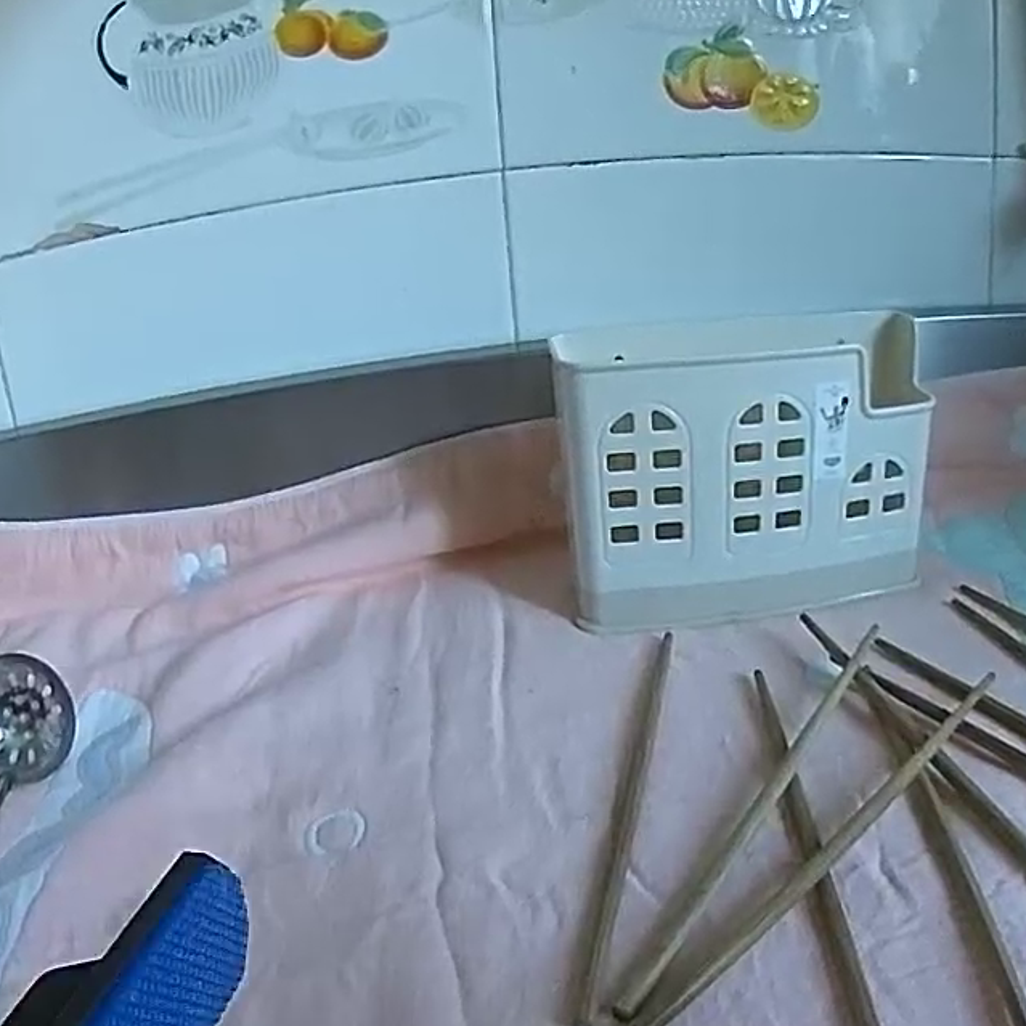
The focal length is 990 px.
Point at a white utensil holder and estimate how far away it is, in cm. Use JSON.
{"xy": [745, 471], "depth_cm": 47.9}
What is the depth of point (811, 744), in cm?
41.9
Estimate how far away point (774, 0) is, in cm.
52.3
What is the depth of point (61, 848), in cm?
35.5
